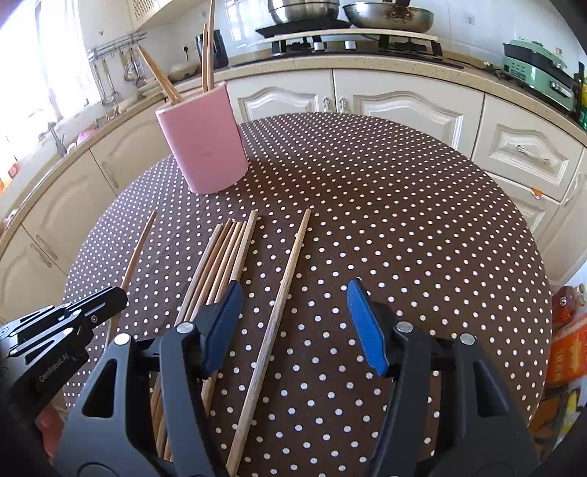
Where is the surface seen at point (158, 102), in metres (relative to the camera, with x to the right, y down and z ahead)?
(-0.641, -0.577, 0.804)

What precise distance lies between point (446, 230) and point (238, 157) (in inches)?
8.90

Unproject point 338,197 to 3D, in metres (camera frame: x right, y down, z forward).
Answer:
(0.041, -0.027, 0.210)

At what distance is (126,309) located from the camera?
15.3cm

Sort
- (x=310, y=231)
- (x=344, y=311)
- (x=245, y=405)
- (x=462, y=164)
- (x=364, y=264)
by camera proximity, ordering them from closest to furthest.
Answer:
(x=245, y=405) < (x=344, y=311) < (x=364, y=264) < (x=310, y=231) < (x=462, y=164)

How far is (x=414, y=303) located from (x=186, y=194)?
0.869ft

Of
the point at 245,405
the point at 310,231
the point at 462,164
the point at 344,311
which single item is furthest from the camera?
the point at 462,164

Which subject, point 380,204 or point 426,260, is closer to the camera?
point 426,260

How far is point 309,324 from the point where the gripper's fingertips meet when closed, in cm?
2.7

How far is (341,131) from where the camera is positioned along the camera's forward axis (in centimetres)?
30.8

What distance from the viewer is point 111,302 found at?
0.386 feet

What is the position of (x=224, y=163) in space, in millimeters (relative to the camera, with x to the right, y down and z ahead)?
(-77, -68, 232)

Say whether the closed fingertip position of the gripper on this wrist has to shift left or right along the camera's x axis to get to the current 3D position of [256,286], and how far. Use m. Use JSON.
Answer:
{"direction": "left", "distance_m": 0.029}

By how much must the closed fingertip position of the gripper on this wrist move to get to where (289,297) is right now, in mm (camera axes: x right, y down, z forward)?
(-5, 12, 20)

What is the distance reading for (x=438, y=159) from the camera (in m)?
0.233

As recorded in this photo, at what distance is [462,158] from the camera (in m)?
0.230

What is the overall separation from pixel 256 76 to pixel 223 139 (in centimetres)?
54.3

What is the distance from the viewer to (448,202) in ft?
0.602

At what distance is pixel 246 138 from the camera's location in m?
0.339

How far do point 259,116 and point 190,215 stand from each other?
2.018 feet

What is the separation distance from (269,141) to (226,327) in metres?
0.283

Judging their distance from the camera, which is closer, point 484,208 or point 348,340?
point 348,340

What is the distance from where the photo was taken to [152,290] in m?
0.166

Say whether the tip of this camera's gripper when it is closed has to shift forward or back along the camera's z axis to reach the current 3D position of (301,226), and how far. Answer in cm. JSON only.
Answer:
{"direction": "forward", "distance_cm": 5.8}

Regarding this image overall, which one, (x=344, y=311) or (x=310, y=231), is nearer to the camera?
(x=344, y=311)

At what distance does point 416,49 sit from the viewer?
0.517m

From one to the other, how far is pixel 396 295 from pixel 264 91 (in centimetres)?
71.4
